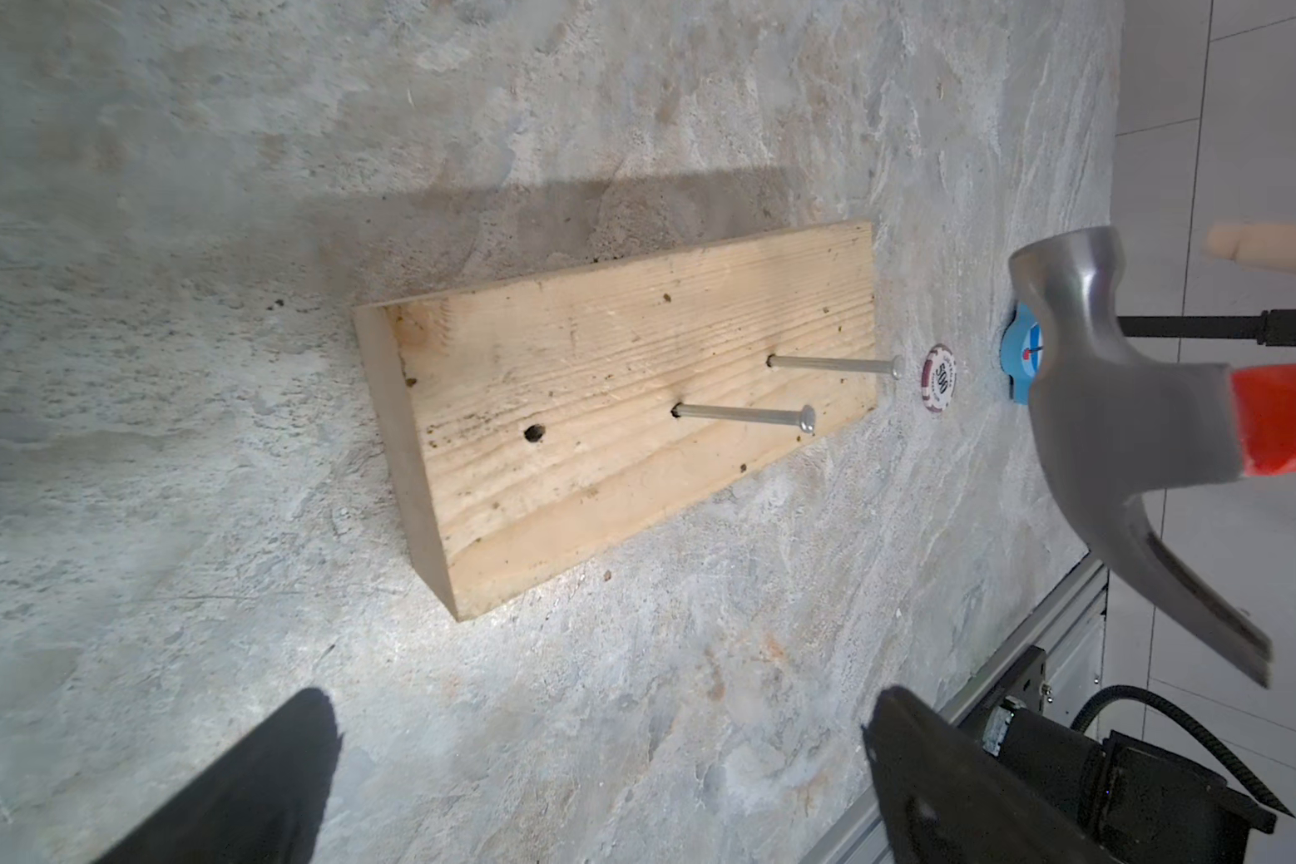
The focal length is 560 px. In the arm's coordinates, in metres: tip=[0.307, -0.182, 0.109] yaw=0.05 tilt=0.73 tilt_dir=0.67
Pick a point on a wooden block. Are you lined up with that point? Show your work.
Wooden block: pixel (575, 353)
Spot straight below the gripper: (468, 585)
Gap right in the image: about 0.031 m
Gap up in the image: about 0.055 m
Image right, in the arm's axes = (cos(yaw), sin(yaw)) = (cos(0.05), sin(0.05)) = (0.999, 0.050)
Image up, in the arm's axes = (-sin(yaw), cos(yaw)) = (-0.050, 0.999)
Move = gap right * image right + gap up * image up = 0.031 * (0.999, 0.050) + 0.055 * (-0.050, 0.999) = (0.028, 0.056) m
Target = tip + move = (0.307, -0.182) + (0.028, 0.056) = (0.335, -0.126) m
Length of the move = sqrt(0.028^2 + 0.056^2) = 0.063 m
Lined up (within 0.02 m)? 0.063 >= 0.02, so no
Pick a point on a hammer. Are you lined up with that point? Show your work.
Hammer: pixel (1140, 425)
Spot straight below the gripper: (468, 585)
Gap right in the image: about 0.125 m
Gap up in the image: about 0.039 m
Image right, in the arm's axes = (cos(yaw), sin(yaw)) = (cos(0.05), sin(0.05)) = (0.999, 0.050)
Image up, in the arm's axes = (-sin(yaw), cos(yaw)) = (-0.050, 0.999)
Move = gap right * image right + gap up * image up = 0.125 * (0.999, 0.050) + 0.039 * (-0.050, 0.999) = (0.123, 0.045) m
Target = tip + move = (0.307, -0.182) + (0.123, 0.045) = (0.430, -0.137) m
Length of the move = sqrt(0.123^2 + 0.045^2) = 0.131 m
Lined up (within 0.02 m)? 0.131 >= 0.02, so no
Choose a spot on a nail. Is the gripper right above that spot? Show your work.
Nail: pixel (886, 367)
Spot straight below the gripper: (468, 585)
Gap right in the image: about 0.146 m
Gap up in the image: about 0.050 m
Image right, in the arm's axes = (cos(yaw), sin(yaw)) = (cos(0.05), sin(0.05)) = (0.999, 0.050)
Image up, in the arm's axes = (-sin(yaw), cos(yaw)) = (-0.050, 0.999)
Move = gap right * image right + gap up * image up = 0.146 * (0.999, 0.050) + 0.050 * (-0.050, 0.999) = (0.143, 0.057) m
Target = tip + move = (0.307, -0.182) + (0.143, 0.057) = (0.450, -0.125) m
Length of the move = sqrt(0.143^2 + 0.057^2) = 0.154 m
Lined up (within 0.02 m)? 0.154 >= 0.02, so no
